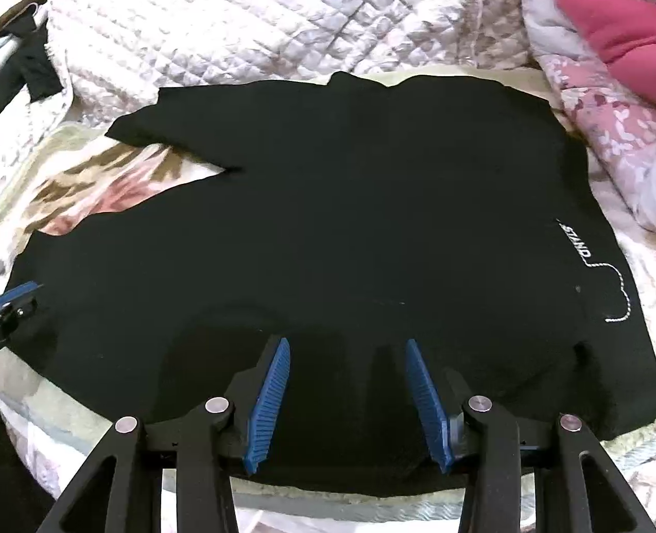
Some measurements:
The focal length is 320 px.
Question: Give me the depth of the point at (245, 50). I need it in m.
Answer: 0.389

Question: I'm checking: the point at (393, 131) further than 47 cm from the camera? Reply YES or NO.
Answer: NO

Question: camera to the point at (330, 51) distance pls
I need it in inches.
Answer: 15.3

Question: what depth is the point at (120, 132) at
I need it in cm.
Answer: 37.6

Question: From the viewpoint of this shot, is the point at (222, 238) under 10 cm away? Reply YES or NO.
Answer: NO

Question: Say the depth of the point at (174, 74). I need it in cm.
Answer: 42.2

